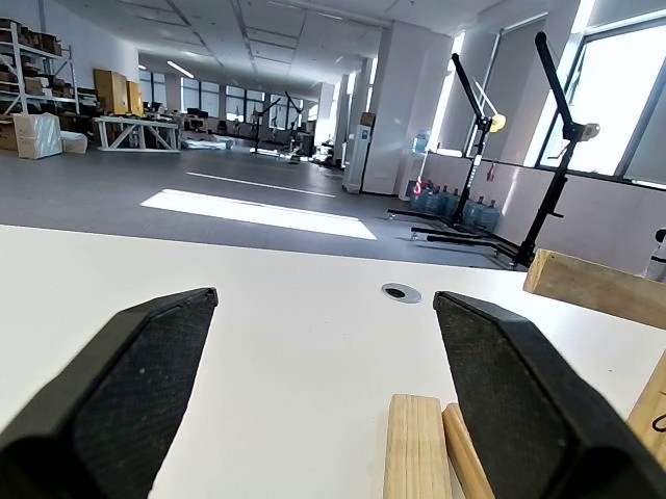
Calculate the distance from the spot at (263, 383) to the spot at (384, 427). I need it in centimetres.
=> Estimated: 10.1 cm.
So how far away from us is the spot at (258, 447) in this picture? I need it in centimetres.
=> Maybe 20.8 cm.
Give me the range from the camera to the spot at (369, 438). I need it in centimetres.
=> Its depth is about 22.9 cm.
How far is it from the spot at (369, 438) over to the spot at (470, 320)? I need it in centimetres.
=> ~18.6 cm
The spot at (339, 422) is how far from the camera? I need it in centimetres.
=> 23.6 cm.
